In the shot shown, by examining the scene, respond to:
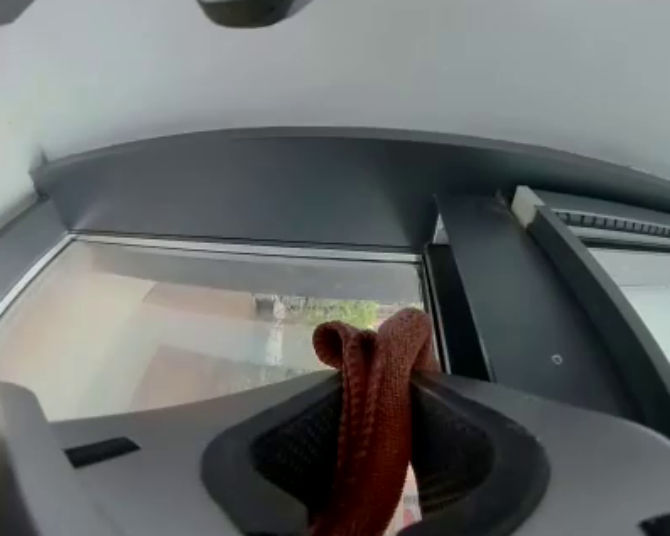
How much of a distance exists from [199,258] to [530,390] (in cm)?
34.8

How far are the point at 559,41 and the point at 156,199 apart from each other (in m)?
0.461

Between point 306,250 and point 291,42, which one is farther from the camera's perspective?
point 306,250

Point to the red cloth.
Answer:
[365,450]

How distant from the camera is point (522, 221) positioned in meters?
0.168

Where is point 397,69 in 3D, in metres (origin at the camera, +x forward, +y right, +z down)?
(0.180, 0.050, -0.176)

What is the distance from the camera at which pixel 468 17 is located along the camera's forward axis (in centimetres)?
13.3

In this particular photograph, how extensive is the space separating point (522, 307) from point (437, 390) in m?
0.072

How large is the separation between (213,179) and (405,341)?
0.801ft

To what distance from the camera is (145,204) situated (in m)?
0.284

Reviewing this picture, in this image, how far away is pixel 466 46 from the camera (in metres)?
0.151

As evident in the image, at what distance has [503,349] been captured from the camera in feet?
0.322

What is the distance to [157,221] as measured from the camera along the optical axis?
29.8 centimetres

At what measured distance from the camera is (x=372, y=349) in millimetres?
108

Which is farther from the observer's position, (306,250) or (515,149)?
(306,250)

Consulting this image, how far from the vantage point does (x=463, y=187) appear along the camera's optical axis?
0.199 metres

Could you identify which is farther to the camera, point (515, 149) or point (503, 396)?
point (515, 149)

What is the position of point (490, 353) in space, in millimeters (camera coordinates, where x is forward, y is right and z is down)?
(98, 68, 40)
